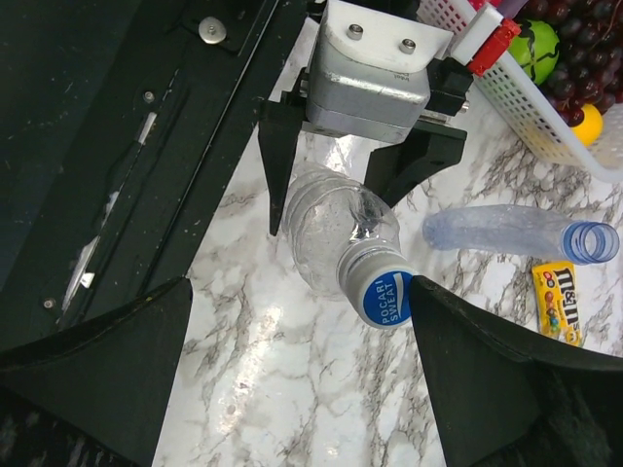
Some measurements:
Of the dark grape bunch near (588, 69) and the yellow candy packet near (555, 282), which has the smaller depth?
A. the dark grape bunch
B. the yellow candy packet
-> A. the dark grape bunch
